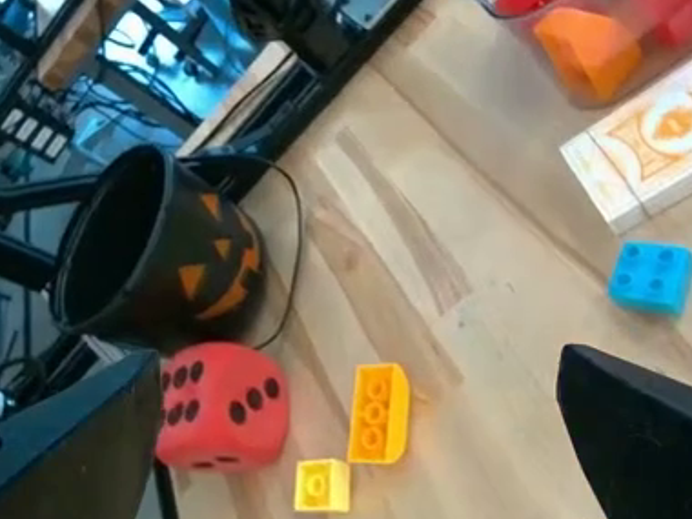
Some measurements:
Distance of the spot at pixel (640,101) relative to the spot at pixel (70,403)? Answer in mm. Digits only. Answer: 370
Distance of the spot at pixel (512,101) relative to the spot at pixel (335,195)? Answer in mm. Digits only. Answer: 169
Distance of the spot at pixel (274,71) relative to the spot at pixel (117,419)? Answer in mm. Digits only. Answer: 647
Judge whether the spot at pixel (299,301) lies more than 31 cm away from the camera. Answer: yes
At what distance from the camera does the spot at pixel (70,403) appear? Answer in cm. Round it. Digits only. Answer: 8
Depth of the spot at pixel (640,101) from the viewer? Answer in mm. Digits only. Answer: 361
